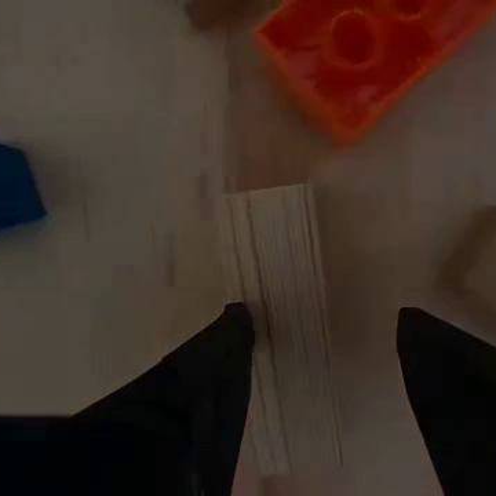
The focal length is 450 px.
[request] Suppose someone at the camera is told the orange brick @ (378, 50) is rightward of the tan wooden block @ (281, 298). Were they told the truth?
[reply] yes
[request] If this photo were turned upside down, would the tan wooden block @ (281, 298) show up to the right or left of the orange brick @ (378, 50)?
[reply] right
